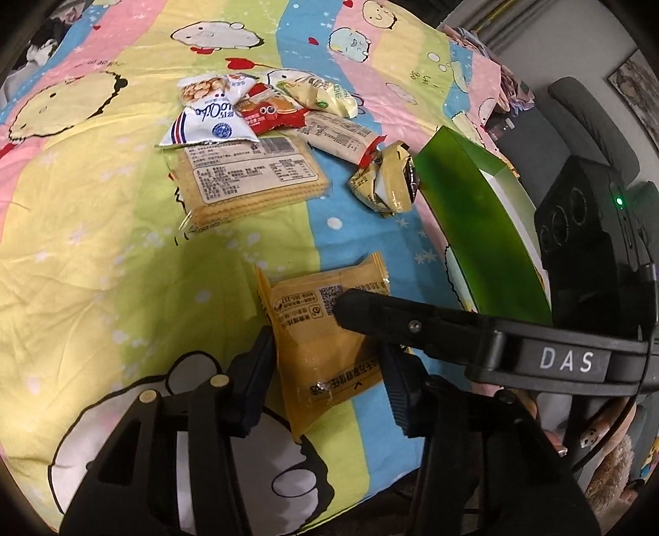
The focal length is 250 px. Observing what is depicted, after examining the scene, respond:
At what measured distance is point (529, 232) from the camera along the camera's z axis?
29.5 cm

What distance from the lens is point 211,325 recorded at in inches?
4.36

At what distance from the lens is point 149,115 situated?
0.14 m

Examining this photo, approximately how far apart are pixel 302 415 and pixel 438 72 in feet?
2.49

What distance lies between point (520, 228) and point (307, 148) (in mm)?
342

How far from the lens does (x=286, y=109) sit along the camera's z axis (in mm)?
181

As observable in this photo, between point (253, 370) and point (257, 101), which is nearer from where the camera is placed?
point (253, 370)

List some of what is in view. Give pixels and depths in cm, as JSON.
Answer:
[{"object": "green box", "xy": [473, 215], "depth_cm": 20.4}, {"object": "cream packet", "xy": [321, 93], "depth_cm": 21.5}, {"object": "cracker pack", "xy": [246, 177], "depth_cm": 14.0}, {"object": "pale bar wrapper", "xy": [338, 137], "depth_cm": 19.9}, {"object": "red packet", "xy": [268, 111], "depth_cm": 17.3}, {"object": "white pouch", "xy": [210, 120], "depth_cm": 13.1}]

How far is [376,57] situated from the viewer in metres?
0.43

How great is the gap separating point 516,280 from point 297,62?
405 mm

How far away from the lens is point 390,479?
0.368 ft

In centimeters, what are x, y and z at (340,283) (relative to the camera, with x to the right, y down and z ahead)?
(0.5, 0.7, 12.3)

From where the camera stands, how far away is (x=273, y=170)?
15.3cm

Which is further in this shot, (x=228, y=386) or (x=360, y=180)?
(x=360, y=180)

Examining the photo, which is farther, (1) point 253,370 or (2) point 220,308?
(2) point 220,308

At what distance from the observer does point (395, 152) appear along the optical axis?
170 millimetres

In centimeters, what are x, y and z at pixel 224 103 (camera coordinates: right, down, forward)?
(-7.0, -10.9, 12.9)

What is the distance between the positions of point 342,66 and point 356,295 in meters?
0.46
